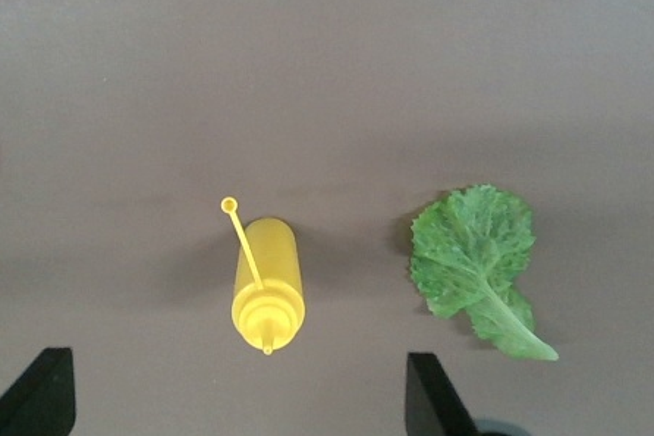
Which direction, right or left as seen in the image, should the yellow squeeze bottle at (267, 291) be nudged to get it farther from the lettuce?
left
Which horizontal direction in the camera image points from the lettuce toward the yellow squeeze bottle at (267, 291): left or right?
left
